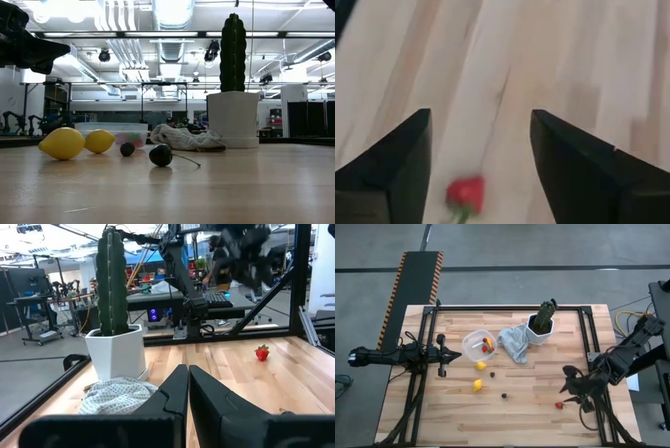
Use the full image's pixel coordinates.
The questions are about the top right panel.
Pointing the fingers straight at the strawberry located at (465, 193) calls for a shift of 5 millimeters left and 147 millimeters down.
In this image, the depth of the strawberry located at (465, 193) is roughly 281 millimeters.
